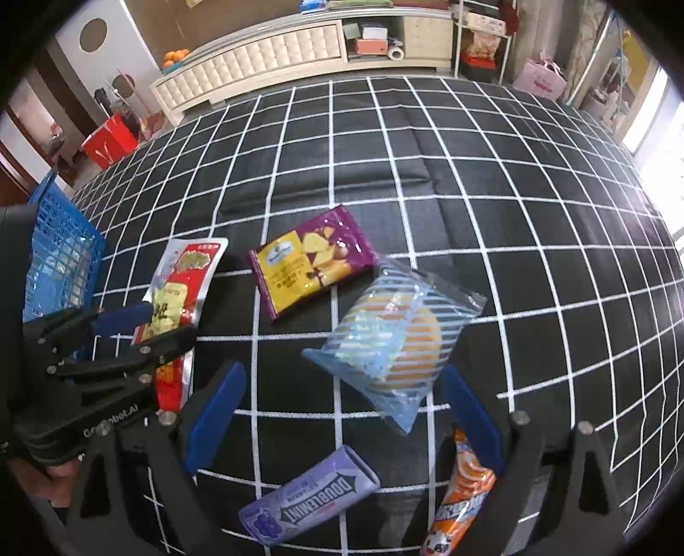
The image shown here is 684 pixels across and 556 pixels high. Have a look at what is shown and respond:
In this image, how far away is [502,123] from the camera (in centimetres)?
20.9

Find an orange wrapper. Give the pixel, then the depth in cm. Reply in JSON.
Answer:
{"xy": [463, 491], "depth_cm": 8.9}

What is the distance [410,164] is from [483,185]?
6.3cm

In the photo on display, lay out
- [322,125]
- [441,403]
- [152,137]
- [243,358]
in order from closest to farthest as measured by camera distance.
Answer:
[441,403] < [243,358] < [322,125] < [152,137]

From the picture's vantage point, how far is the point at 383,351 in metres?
0.125

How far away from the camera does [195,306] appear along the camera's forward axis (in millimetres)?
163

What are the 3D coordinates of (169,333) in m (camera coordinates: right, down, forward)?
(-0.109, 0.027, 0.138)

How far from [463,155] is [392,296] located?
0.160 meters

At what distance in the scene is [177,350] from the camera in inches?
5.34

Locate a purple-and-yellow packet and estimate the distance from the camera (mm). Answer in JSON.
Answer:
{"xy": [309, 263], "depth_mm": 160}

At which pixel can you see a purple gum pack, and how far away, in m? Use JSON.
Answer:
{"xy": [308, 496], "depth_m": 0.101}

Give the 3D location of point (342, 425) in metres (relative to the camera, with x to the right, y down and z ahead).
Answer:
(0.000, 0.075, 0.132)

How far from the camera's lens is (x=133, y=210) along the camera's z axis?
236 mm

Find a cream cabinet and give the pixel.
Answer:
(273, 59)

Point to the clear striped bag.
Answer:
(393, 337)

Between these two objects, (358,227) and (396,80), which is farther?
(396,80)

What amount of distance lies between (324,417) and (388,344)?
0.184ft

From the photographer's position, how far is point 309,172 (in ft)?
0.669

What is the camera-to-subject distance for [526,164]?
183mm

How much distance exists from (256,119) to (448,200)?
9.63 inches

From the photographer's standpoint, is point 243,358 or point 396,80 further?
point 396,80

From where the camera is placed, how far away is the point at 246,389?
0.477 feet
